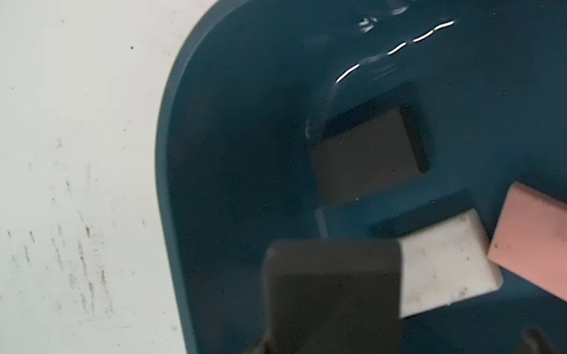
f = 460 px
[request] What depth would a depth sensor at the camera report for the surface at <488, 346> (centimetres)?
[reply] 15.6 cm
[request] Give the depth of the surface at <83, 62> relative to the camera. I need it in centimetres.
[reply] 30.8 cm
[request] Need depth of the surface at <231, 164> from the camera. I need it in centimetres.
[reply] 16.8 cm
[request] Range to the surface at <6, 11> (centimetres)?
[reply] 36.2 cm
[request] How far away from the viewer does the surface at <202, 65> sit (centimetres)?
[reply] 14.7 cm
